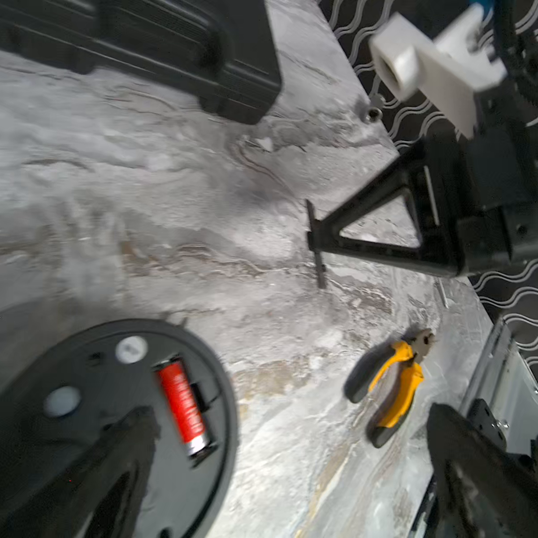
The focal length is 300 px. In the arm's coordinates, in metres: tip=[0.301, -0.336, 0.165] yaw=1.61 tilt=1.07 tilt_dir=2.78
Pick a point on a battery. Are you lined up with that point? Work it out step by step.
Battery: pixel (185, 402)
Going straight down, the gripper lands at: (190, 422)
Gap right in the image ≈ -0.005 m
Gap up in the image ≈ 0.009 m
Image right, in the arm's axes = (cos(yaw), sin(yaw)) = (cos(1.61), sin(1.61)) = (-0.039, 0.999)
Image up, in the arm's axes = (-sin(yaw), cos(yaw)) = (-0.999, -0.039)
Move = gap right × image right + gap up × image up = -0.005 × (-0.039, 0.999) + 0.009 × (-0.999, -0.039) = (-0.009, -0.005) m
Target = tip + move = (0.301, -0.336) + (-0.009, -0.005) = (0.292, -0.341) m
Distance to move = √((-0.009)² + (-0.005)²) = 0.010 m
Lined up (within 0.02 m)? 0.010 < 0.02, so yes
